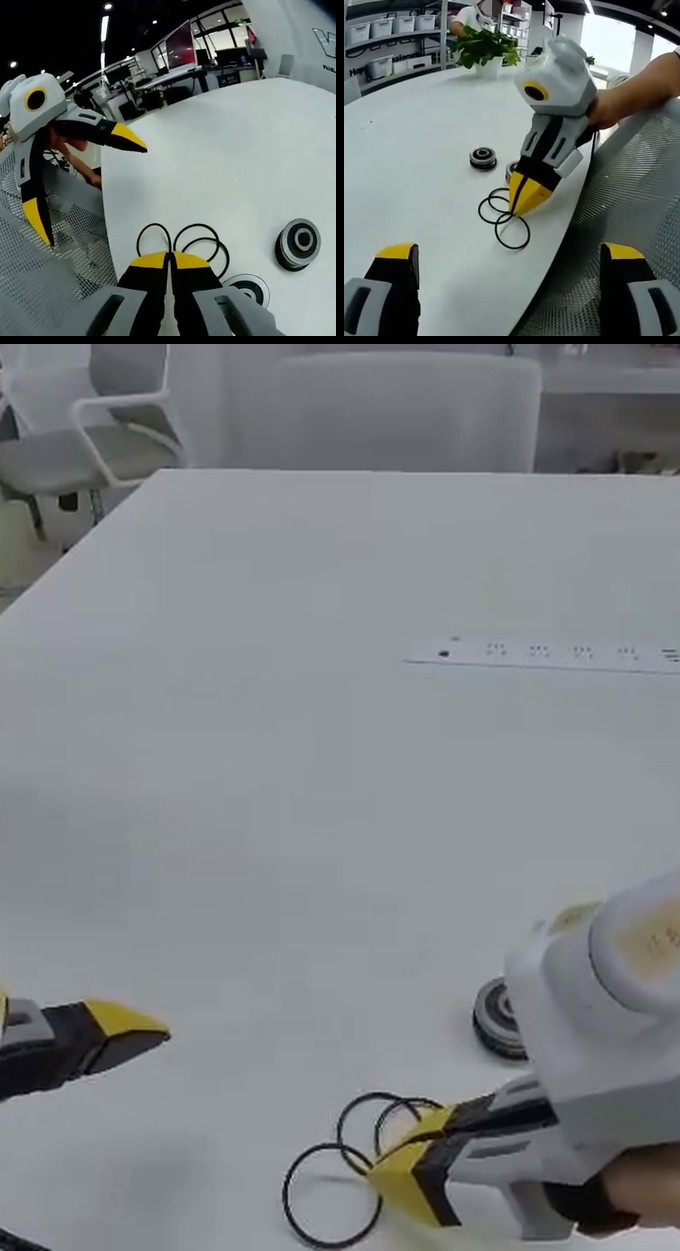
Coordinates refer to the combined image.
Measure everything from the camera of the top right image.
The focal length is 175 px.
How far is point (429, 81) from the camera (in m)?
0.807
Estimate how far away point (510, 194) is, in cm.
20.6
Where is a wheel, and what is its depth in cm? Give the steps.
Pixel: (483, 156)
Edges: (470, 158), (496, 158)
Size in pixels = 496 - 470 = 26 px
Actual size: about 4.1 cm
Depth = focal length * actual size / size in pixels = 175 * 4.1 / 26 = 27.6 cm
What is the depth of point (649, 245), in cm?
11.6
